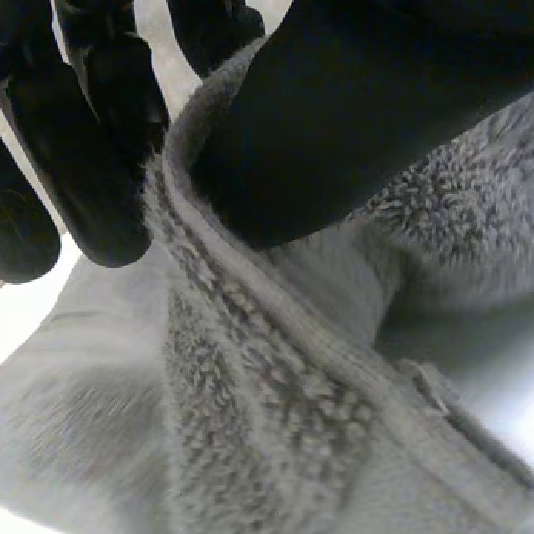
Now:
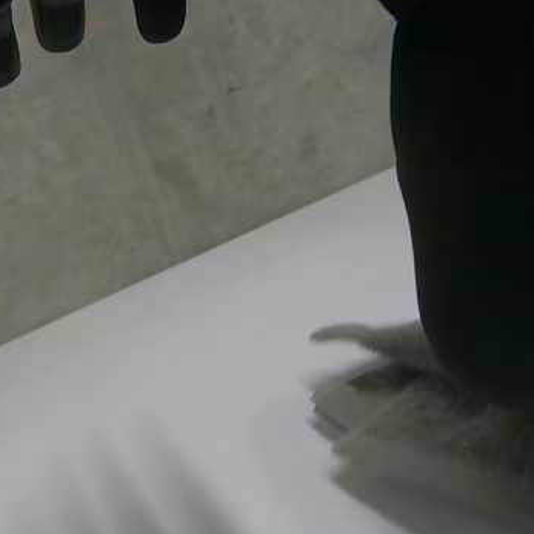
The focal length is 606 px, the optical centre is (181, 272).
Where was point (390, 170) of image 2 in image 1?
out of view
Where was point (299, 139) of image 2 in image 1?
out of view
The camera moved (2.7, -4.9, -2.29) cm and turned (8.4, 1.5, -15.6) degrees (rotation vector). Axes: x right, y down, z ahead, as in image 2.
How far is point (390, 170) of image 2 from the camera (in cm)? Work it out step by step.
In image 1: out of view, so can't triangulate
Estimated depth ≈ 79.7 cm
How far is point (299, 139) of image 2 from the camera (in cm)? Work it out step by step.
In image 1: out of view, so can't triangulate
Estimated depth ≈ 75.6 cm
